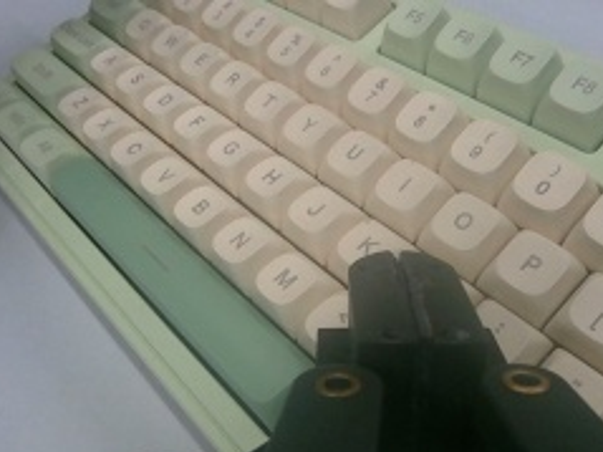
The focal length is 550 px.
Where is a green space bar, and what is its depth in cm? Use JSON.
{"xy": [248, 352], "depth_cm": 12.9}
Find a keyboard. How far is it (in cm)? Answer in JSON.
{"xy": [225, 145], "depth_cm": 16.1}
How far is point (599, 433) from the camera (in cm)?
6.3
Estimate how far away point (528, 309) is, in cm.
11.8
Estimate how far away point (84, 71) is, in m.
0.20
